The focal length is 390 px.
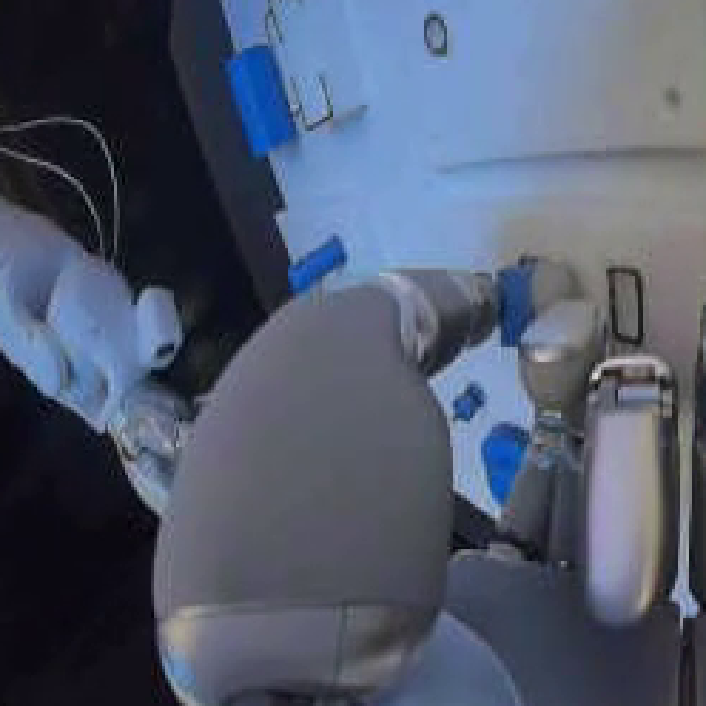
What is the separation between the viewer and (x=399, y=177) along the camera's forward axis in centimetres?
19.2

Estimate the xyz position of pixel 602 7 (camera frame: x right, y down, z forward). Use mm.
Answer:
(59, -73, 70)

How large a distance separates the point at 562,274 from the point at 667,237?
1.54 inches

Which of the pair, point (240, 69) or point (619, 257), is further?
point (240, 69)

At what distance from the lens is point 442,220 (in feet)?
0.575

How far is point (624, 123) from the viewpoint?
0.260 feet

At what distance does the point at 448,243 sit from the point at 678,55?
124 millimetres

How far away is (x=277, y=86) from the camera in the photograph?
262 millimetres

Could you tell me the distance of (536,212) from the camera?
0.125 m

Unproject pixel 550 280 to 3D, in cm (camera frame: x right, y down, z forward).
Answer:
(6.5, -2.0, 11.7)

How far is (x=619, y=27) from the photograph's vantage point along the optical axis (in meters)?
0.069

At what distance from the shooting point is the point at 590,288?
0.380 ft

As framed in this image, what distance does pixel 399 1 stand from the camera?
0.133 metres

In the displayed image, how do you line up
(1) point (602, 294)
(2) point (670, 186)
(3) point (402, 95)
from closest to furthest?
1. (2) point (670, 186)
2. (1) point (602, 294)
3. (3) point (402, 95)

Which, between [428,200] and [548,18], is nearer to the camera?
[548,18]

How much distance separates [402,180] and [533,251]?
8.3cm

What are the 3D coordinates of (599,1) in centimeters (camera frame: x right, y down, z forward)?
(5.8, -7.4, 7.0)

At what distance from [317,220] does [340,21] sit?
0.144 metres

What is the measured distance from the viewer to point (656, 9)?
5.9 centimetres

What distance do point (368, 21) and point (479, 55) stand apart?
71 millimetres

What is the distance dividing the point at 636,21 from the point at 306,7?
156mm

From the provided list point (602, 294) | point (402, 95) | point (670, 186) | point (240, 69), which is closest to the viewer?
point (670, 186)

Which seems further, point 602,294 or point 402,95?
point 402,95
